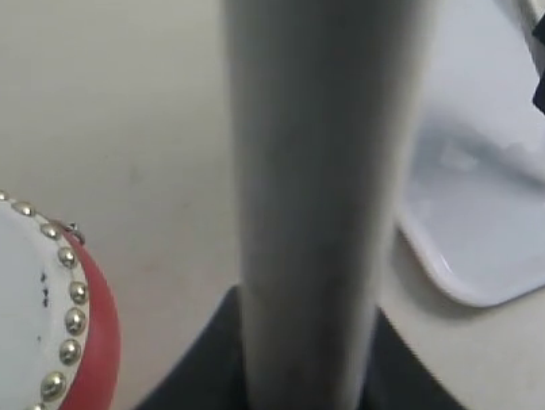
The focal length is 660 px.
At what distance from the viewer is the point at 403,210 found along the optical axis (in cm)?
41.5

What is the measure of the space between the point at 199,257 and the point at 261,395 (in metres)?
0.311

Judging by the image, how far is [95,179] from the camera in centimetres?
40.8

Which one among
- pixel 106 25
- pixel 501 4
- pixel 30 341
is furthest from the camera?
pixel 501 4

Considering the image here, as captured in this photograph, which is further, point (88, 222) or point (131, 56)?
point (131, 56)

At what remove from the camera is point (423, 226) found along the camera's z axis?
0.415 metres

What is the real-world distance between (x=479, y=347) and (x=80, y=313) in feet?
0.752

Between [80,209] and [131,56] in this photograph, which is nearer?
[80,209]

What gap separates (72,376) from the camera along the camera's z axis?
0.828 ft

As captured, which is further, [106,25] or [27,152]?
[106,25]

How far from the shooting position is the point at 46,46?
1.492 feet

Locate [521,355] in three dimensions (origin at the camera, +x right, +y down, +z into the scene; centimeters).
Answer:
(14.2, 8.5, 38.2)

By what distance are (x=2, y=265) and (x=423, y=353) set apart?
228 millimetres

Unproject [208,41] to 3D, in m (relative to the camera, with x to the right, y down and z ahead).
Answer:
(-0.046, -0.118, 0.475)

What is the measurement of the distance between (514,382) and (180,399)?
33.6 cm

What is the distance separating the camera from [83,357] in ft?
0.845

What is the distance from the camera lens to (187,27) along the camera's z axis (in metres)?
0.478

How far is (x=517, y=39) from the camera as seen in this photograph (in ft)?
1.673

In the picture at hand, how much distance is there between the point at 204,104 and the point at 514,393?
0.258m

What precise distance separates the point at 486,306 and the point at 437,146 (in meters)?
0.114

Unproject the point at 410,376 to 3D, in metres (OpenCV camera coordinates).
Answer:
(0.018, 0.022, 0.087)

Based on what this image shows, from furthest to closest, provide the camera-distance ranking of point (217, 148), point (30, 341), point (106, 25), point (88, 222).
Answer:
1. point (106, 25)
2. point (217, 148)
3. point (88, 222)
4. point (30, 341)

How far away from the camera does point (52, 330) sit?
25.0cm
